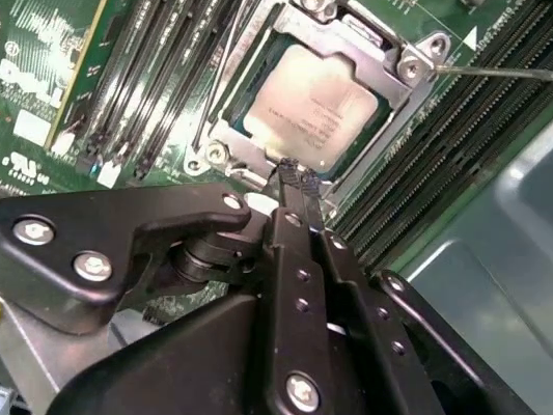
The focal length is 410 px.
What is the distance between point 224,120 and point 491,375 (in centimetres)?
12.4

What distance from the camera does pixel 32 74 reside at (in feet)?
0.522

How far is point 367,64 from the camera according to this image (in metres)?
0.157

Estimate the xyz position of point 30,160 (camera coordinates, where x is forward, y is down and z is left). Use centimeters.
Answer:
(17.7, -2.1, 10.9)

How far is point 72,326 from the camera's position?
66mm

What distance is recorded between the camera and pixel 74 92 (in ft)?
0.446

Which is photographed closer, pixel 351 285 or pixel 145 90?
pixel 351 285

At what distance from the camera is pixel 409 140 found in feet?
0.590

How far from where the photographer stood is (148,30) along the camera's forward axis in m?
0.151

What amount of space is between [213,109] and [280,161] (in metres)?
0.035

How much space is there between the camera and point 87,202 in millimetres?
82

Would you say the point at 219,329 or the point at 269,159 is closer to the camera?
the point at 219,329

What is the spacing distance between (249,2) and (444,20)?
7.3 centimetres

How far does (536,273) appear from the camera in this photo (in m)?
0.155

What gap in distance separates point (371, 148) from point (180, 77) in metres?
0.085

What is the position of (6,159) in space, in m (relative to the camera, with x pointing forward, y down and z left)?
(0.176, -0.021, 0.119)
